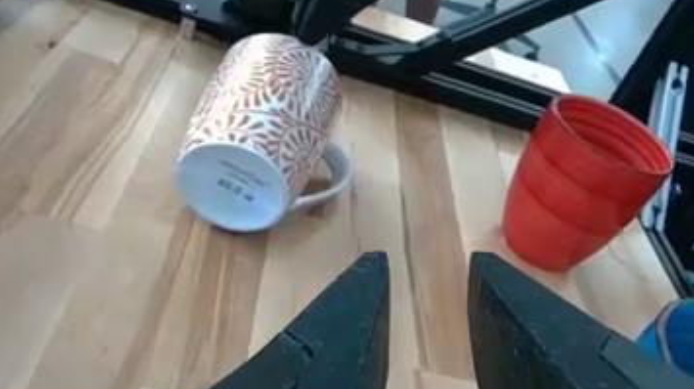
Q1. the red mug at (x=597, y=163) how wide
In cm, please. A rough figure will do.
A1. Best guess: 8 cm.

Q2. What length does the red mug at (x=597, y=163) have (cm)? A rough figure will do.
A2. Around 12 cm long.

